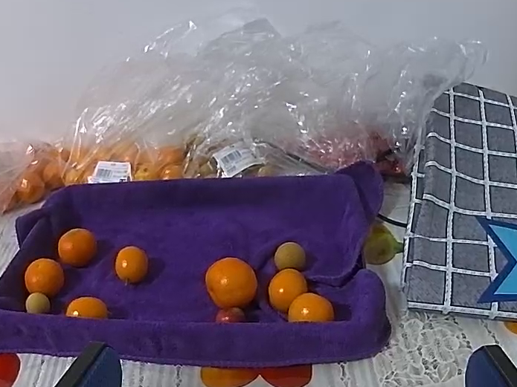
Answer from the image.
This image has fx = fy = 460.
How about the large orange at (x=229, y=278), does it exceed 3 centimetres across?
A. No
B. Yes
B

which is deeper the purple towel at (x=187, y=224) or the smaller orange at (x=129, y=261)
A. the purple towel
B. the smaller orange
A

What's the distance from my viewpoint to the large orange at (x=229, y=278)?
A. 35.7 centimetres
B. 71.1 centimetres
A

